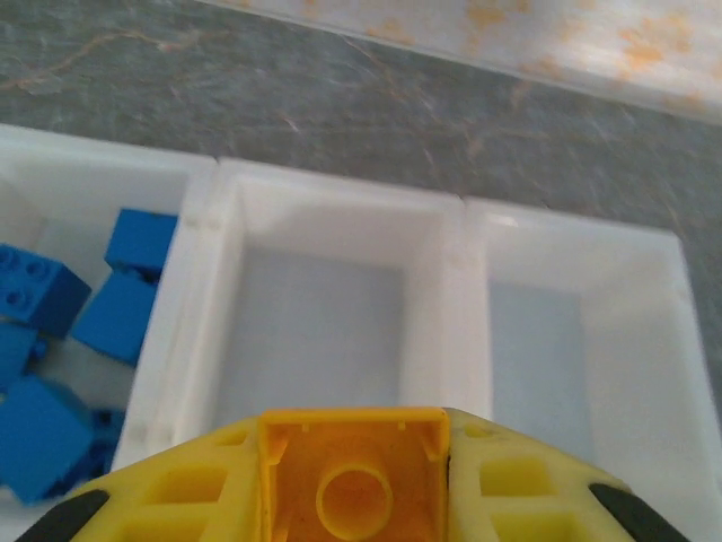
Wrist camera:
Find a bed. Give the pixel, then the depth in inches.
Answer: Not in view.
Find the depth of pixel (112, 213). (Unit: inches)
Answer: 9.7 in.
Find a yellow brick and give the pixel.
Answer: (353, 456)
